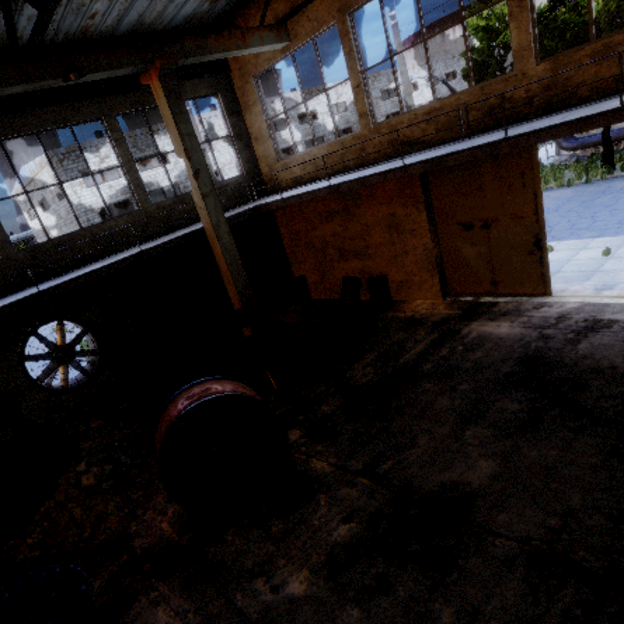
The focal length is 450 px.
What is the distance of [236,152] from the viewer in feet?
51.9

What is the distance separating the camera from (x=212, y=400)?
21.4ft

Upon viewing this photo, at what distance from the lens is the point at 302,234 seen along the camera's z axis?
1633 cm

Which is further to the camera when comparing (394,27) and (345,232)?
(394,27)

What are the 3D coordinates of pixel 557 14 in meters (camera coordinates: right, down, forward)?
(10.42, -12.66, 21.64)

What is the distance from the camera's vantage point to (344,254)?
1529 cm

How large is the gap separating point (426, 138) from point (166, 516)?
34.1ft

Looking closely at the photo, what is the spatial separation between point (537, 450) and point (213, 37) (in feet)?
38.2

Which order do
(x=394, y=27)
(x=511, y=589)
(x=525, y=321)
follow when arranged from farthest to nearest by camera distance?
(x=394, y=27), (x=525, y=321), (x=511, y=589)

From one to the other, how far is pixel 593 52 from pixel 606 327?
501 centimetres

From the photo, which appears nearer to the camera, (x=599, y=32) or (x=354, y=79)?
(x=354, y=79)

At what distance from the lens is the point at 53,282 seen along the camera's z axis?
10.4 m

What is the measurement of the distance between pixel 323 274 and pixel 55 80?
9688 mm

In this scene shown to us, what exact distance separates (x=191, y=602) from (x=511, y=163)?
35.5 ft

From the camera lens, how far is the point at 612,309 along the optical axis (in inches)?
395

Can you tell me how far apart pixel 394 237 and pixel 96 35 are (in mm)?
9902

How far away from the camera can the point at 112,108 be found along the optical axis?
12.9 meters

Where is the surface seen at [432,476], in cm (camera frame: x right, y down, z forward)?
(178, 248, 669)

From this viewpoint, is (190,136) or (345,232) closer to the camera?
(190,136)

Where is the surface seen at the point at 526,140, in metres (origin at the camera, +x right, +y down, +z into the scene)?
(3.45, -2.74, 7.95)

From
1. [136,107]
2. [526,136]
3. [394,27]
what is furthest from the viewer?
[394,27]

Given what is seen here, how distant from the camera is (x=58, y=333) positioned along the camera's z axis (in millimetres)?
12039

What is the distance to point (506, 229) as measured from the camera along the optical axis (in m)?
11.6
